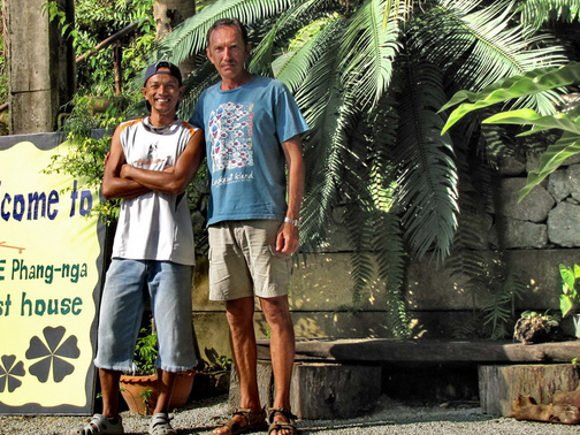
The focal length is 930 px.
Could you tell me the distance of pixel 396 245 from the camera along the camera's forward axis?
195 inches

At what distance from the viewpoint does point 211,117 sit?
13.9ft

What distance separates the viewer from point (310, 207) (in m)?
4.71

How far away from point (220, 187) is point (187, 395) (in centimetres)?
140

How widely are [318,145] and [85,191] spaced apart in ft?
4.26

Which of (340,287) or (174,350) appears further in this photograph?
(340,287)

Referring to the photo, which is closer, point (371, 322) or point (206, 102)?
point (206, 102)

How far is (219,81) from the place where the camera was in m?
5.23

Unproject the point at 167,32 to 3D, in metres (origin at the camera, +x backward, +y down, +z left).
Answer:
(-5.60, -1.13, 0.75)

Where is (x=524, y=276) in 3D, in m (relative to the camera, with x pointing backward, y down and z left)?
(-5.28, 0.33, -1.29)

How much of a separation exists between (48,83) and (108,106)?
0.42 meters

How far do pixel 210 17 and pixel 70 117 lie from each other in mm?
962

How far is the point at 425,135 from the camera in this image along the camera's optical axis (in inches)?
192

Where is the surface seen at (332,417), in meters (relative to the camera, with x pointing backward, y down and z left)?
(-4.67, 0.99, -0.21)

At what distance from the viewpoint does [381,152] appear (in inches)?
196

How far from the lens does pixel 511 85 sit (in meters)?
2.50

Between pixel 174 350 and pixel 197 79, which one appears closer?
pixel 174 350

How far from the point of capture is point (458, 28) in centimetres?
483

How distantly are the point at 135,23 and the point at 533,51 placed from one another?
11.4ft

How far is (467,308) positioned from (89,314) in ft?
6.89

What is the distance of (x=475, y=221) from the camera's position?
5188mm
